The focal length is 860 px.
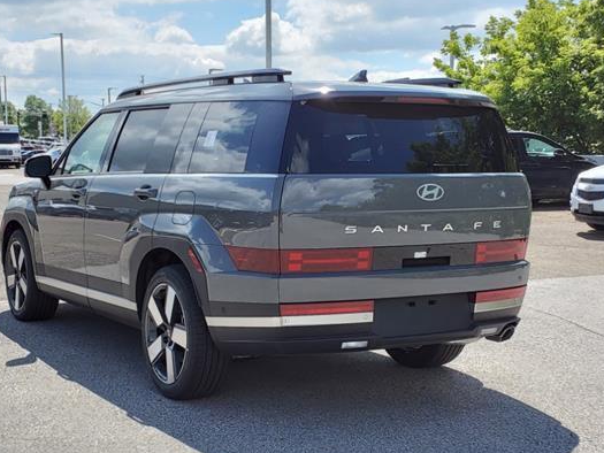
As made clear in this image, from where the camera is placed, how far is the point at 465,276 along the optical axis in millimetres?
4766

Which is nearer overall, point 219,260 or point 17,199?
point 219,260

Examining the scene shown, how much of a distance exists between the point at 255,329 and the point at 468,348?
252cm

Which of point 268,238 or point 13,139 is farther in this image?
point 13,139

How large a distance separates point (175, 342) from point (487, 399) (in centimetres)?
191

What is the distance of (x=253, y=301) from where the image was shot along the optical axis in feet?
14.7

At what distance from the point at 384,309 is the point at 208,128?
1.53m

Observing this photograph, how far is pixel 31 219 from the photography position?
279 inches

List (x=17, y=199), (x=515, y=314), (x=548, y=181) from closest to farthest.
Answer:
1. (x=515, y=314)
2. (x=17, y=199)
3. (x=548, y=181)

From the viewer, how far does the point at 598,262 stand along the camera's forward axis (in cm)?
1122

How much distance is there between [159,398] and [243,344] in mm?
910

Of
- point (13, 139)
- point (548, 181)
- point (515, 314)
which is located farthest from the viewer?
point (13, 139)

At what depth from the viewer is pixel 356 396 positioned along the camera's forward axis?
205 inches

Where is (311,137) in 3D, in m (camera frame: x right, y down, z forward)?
(0.05, -0.47, 4.53)

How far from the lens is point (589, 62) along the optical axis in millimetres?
26618

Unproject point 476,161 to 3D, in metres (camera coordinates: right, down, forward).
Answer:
(1.01, -0.38, 4.98)

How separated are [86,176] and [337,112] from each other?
243 centimetres

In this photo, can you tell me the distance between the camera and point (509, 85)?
93.0ft

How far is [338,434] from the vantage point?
4.52 m

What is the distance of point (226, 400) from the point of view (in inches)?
201

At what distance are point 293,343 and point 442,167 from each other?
51.2 inches

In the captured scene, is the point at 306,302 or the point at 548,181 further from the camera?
the point at 548,181

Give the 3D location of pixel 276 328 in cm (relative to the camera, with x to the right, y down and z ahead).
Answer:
(-13, 53, 446)
